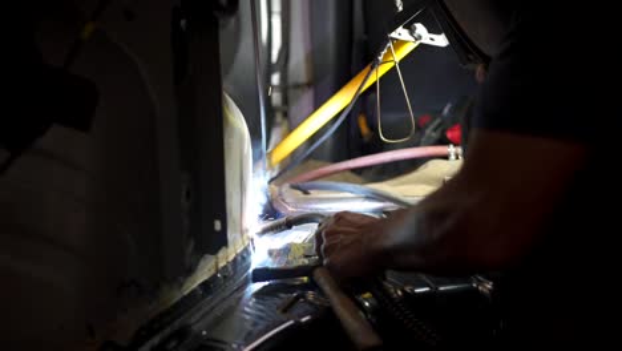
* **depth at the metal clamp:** 89 centimeters
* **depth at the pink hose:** 105 centimeters
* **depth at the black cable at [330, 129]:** 98 centimeters
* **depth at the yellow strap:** 100 centimeters
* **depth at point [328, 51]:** 121 centimeters
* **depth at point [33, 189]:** 56 centimeters
